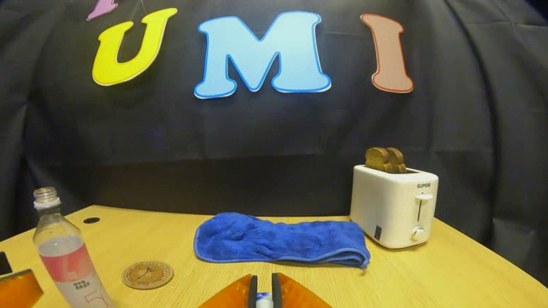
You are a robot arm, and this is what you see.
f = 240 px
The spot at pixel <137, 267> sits 29.2 cm from the camera.
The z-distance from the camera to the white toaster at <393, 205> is 36.6 cm.
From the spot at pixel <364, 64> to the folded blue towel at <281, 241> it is 56.2 cm.
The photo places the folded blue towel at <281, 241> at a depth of 39.4 cm.
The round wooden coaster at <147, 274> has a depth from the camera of 27.6 cm.
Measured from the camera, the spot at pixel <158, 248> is 38.6 cm away.
